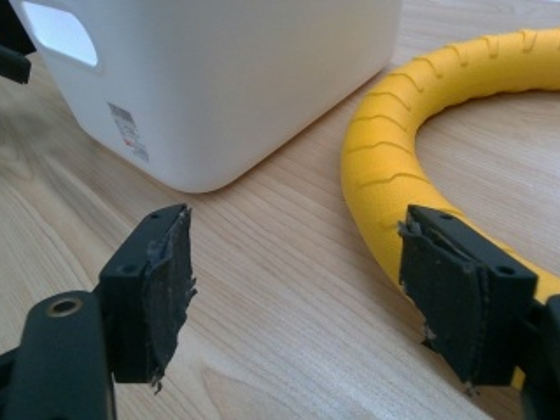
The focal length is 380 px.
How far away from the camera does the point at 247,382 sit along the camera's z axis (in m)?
0.156

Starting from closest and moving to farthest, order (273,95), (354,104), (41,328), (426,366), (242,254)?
(41,328)
(426,366)
(242,254)
(273,95)
(354,104)

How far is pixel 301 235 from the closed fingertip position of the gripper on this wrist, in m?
0.099

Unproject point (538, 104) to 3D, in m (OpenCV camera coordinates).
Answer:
(0.183, -0.075, 0.276)

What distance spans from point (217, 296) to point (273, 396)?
0.182 feet

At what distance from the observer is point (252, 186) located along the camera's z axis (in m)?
0.245

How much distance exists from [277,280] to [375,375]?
0.205 ft

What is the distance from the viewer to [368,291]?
0.182 meters

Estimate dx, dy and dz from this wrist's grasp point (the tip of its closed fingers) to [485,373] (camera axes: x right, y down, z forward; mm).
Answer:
(35, 25, -39)

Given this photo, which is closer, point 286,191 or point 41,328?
point 41,328

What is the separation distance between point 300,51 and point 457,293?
192 mm

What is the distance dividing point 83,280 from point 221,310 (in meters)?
0.083

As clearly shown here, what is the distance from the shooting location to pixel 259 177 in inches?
9.83

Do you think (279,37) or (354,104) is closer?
(279,37)

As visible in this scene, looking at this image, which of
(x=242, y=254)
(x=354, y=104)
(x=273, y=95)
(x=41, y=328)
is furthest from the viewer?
(x=354, y=104)

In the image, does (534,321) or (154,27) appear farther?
(154,27)

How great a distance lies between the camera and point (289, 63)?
0.228 metres

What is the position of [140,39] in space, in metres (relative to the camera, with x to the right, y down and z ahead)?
(-0.062, -0.075, 0.165)

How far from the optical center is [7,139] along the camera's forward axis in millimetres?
324

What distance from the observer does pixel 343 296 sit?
18.1 cm

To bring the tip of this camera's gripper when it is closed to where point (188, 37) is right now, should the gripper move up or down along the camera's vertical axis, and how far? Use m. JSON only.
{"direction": "up", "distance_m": 0.084}

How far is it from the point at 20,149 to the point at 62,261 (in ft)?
0.512

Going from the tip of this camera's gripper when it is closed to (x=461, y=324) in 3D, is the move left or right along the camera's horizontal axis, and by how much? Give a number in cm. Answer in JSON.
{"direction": "right", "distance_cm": 3.1}

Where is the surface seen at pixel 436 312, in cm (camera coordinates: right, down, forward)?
(3.4, 2.3, 8.5)

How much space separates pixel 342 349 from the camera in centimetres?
16.3

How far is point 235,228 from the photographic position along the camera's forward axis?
22.0cm

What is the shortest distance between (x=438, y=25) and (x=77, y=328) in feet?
1.455
